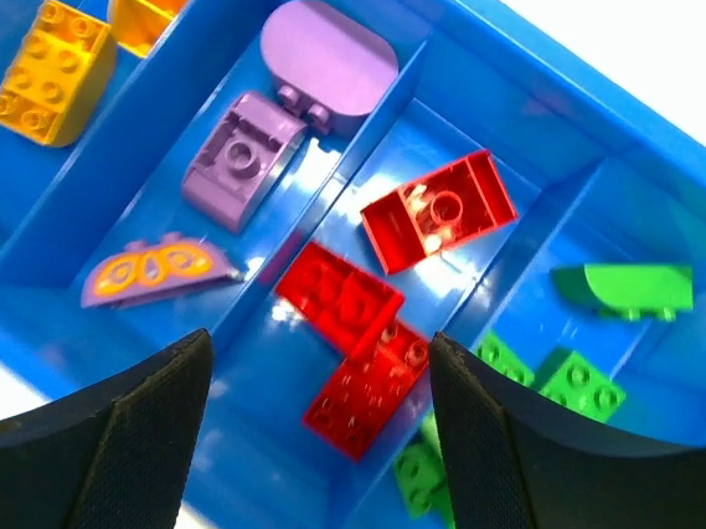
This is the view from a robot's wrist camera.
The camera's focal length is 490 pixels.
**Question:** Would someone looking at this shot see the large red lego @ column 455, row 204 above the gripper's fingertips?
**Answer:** yes

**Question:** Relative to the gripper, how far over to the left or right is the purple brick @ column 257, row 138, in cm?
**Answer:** left: 3.2

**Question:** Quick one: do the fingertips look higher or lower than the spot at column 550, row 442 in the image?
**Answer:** higher

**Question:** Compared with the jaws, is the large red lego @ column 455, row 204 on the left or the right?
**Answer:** right

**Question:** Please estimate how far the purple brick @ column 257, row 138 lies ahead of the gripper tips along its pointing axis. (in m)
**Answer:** 0.114

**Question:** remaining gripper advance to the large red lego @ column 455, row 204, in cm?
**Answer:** 7.1

